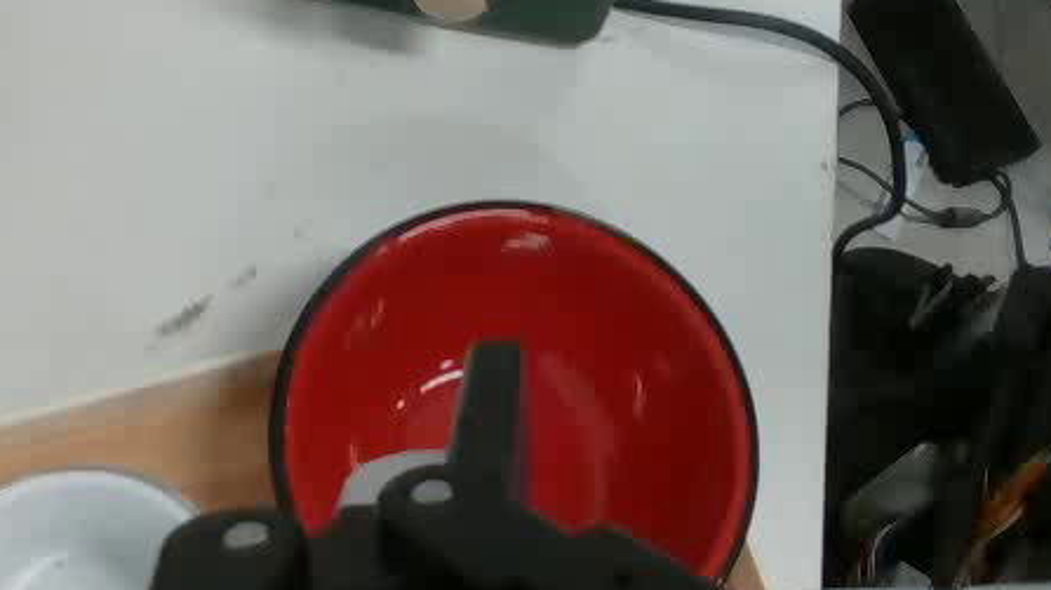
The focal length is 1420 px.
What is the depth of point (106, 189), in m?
0.512
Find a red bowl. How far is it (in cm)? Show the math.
Pixel: (638, 400)
Opposite edges: (285, 354), (750, 405)
Size in the image = sqrt((750 - 285)^2 + (405 - 354)^2) = 468 px
Real size: about 15.8 cm
Distance = focal length * real size / size in the image = 1420 * 15.8 / 468 = 47.9 cm
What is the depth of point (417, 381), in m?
0.505
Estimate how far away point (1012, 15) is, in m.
1.458
